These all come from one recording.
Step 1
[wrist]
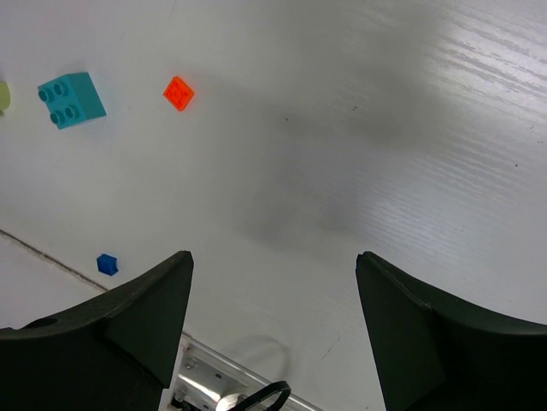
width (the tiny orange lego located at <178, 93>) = 18 mm
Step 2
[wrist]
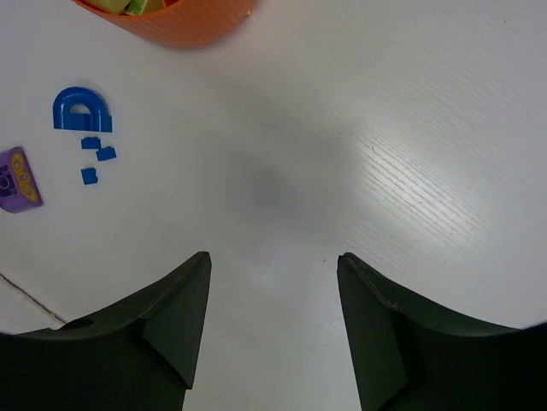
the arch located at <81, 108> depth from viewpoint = 314 mm
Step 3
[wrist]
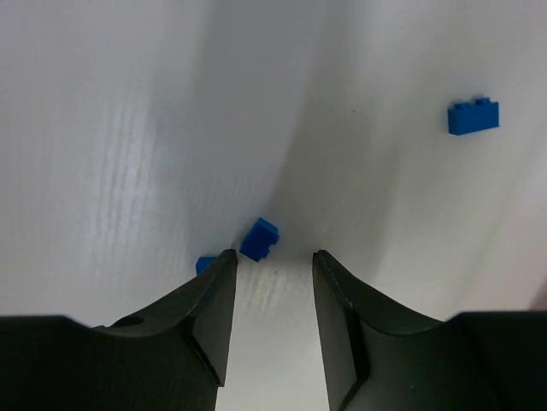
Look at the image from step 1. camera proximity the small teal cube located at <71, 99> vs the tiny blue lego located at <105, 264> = The small teal cube
